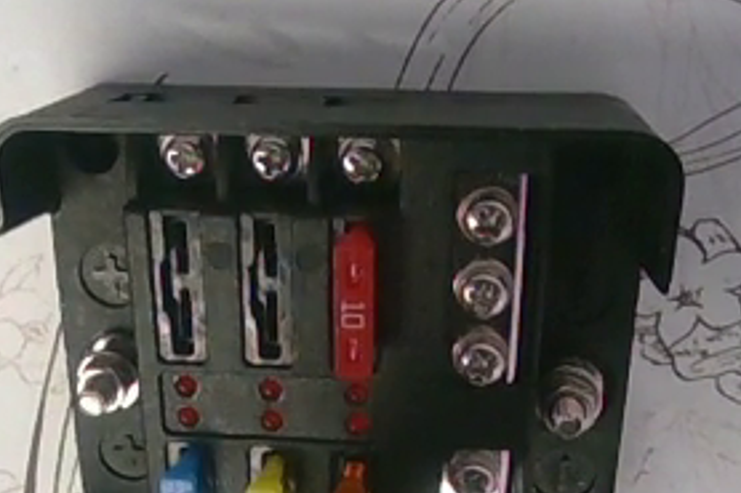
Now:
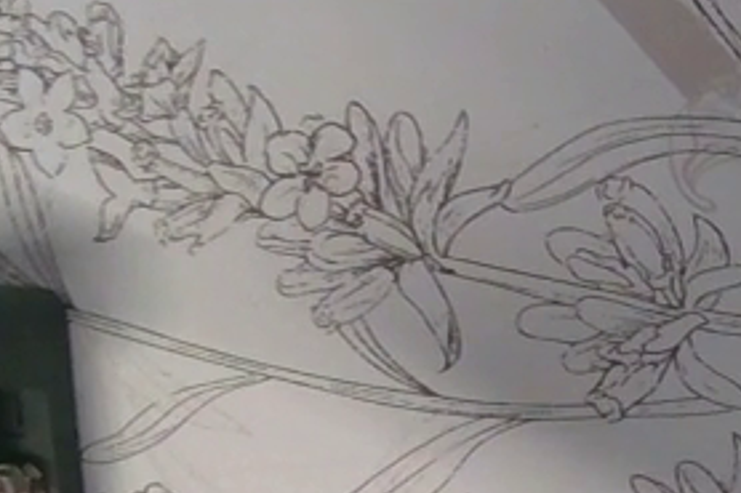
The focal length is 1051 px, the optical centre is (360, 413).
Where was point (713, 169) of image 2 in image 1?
out of view
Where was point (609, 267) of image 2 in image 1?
out of view
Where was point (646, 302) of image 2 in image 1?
out of view
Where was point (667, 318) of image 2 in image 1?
out of view
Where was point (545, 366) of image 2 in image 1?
out of view
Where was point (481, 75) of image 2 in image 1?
out of view
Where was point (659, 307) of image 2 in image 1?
out of view
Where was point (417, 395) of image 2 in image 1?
out of view
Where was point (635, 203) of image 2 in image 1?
out of view
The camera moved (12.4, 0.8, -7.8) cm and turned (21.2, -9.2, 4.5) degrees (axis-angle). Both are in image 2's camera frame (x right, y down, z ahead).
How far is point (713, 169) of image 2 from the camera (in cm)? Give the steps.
Match in image 1: out of view, so can't triangulate
Depth ≈ 19.9 cm
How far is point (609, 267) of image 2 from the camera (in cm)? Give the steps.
Match in image 1: out of view, so can't triangulate
Depth ≈ 20.5 cm
